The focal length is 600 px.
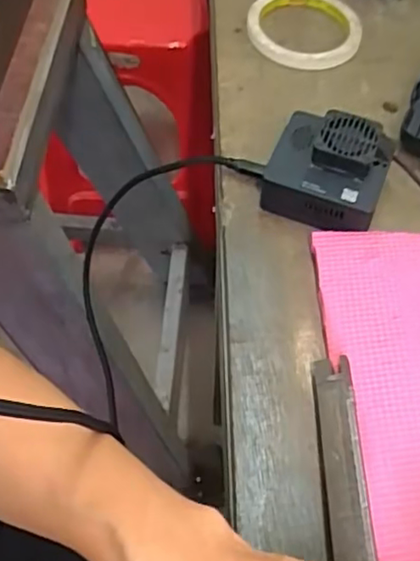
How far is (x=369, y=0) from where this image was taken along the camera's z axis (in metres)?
0.55

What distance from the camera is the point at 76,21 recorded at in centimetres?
62.6

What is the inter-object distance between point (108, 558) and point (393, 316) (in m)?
0.21

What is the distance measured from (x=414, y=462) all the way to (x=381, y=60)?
34.8 cm

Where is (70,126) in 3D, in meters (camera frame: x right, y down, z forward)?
(-0.183, -0.203, 0.824)

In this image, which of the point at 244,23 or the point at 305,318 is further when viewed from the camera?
the point at 244,23

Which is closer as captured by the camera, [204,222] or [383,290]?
[383,290]

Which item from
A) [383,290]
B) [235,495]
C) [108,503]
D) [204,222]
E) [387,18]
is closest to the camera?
[108,503]

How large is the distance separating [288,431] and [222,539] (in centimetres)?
8.8

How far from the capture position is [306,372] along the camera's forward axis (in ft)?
1.17

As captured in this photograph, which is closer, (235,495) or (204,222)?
(235,495)

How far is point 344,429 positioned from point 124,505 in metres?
0.12

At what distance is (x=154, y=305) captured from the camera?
3.957 ft

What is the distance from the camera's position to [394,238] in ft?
1.29

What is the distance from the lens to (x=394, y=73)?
0.50 meters

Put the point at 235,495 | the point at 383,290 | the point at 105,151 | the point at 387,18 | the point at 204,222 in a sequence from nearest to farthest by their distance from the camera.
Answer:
the point at 235,495 → the point at 383,290 → the point at 387,18 → the point at 105,151 → the point at 204,222

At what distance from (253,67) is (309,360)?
26.6 cm

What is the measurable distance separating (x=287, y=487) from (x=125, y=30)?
909 mm

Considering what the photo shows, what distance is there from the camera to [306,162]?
15.73 inches

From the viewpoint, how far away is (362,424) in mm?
326

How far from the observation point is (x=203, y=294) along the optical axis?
118.9 cm

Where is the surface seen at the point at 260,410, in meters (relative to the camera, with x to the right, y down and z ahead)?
(0.030, 0.075, 0.344)

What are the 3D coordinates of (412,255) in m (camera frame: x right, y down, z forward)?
(0.133, -0.016, 0.386)
